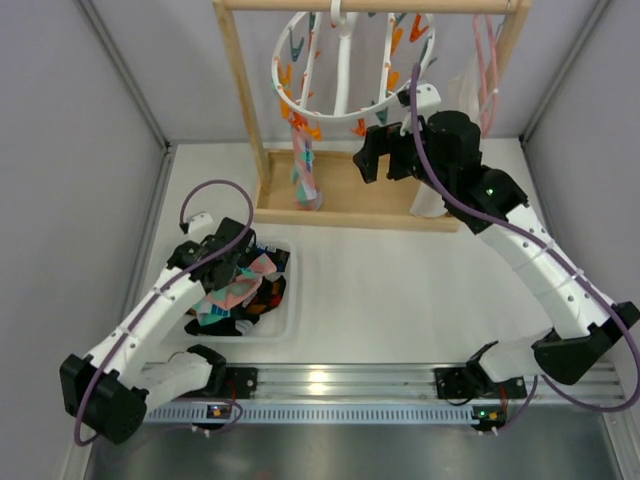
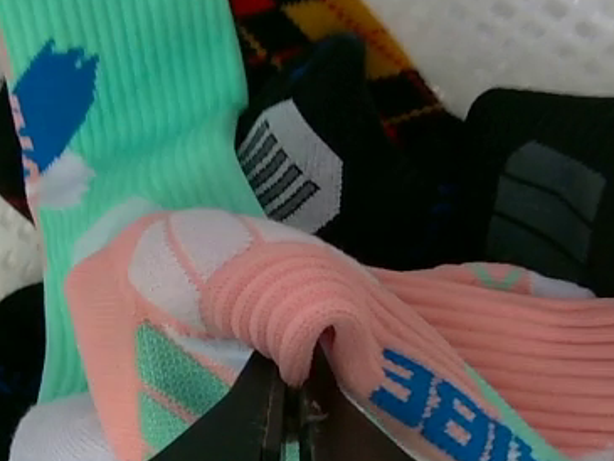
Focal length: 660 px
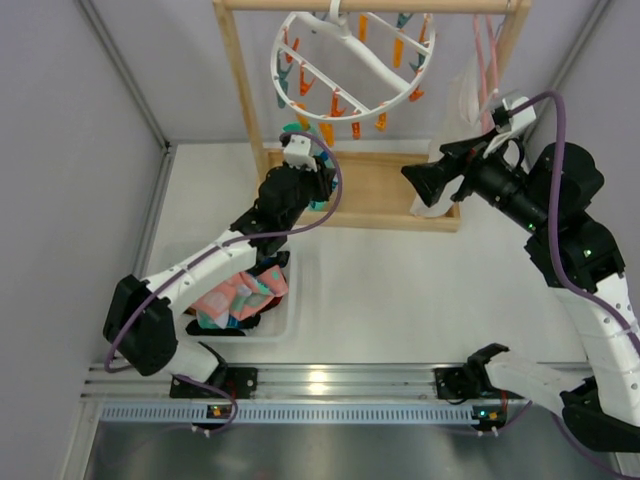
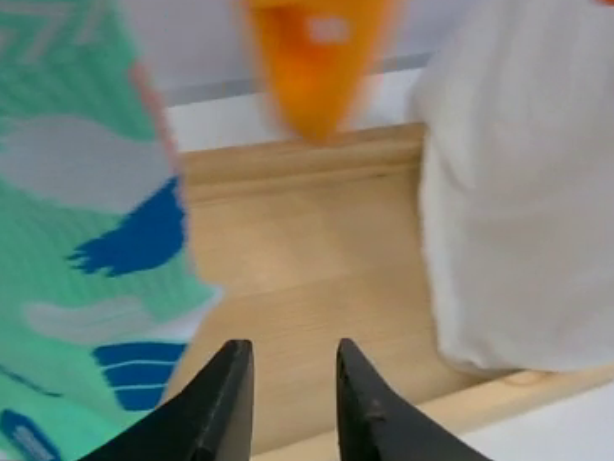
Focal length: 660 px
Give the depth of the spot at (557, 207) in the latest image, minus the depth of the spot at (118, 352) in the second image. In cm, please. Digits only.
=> 29.1
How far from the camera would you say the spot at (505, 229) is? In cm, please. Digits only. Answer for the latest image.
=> 49.9
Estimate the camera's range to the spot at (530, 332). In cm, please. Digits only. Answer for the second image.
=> 16.2
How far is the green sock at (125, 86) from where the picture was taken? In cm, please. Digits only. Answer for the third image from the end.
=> 23.2
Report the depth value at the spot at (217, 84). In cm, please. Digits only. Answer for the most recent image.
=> 60.7
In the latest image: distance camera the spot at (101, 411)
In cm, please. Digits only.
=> 29.0
